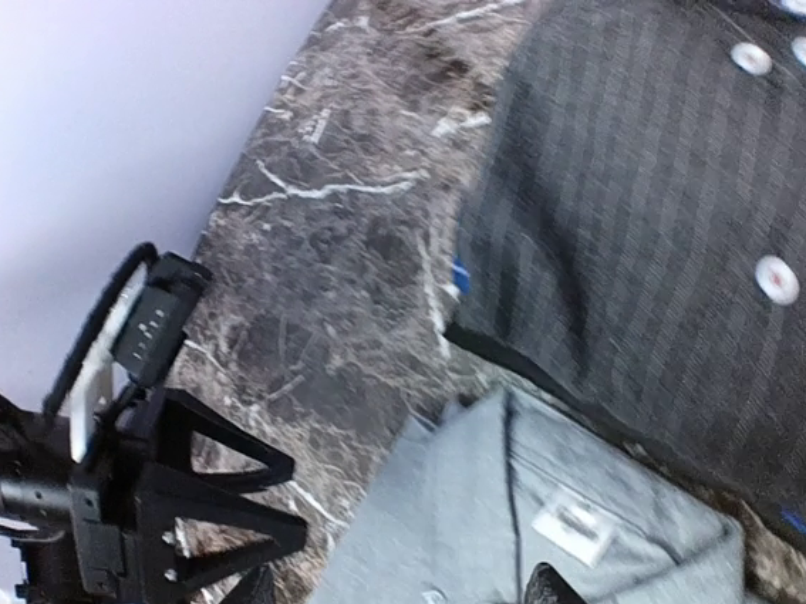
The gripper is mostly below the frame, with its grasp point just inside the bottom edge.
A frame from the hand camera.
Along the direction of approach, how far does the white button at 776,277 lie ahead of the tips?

4.3 centimeters along the approach axis.

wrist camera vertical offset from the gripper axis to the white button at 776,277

5.7 centimeters up.

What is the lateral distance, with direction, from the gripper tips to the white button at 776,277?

Estimate: 10.5 centimeters right.

